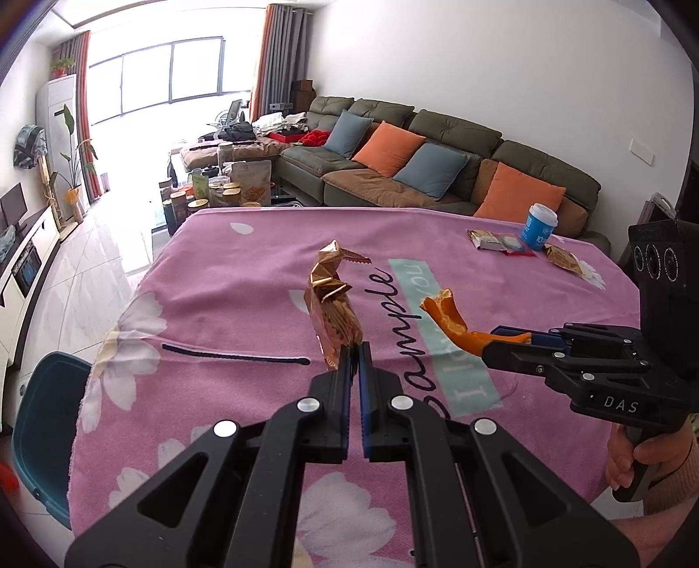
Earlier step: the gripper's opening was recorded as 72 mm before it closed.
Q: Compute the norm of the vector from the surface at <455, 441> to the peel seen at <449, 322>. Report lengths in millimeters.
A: 108
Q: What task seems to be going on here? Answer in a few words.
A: Clearing litter off a table
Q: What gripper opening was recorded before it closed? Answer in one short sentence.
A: The recorded gripper opening was 72 mm.
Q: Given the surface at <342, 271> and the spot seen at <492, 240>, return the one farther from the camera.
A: spot seen at <492, 240>
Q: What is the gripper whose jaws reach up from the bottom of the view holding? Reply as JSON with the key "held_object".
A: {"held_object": "crumpled shiny gold wrapper"}
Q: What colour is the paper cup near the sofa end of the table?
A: The paper cup is blue.
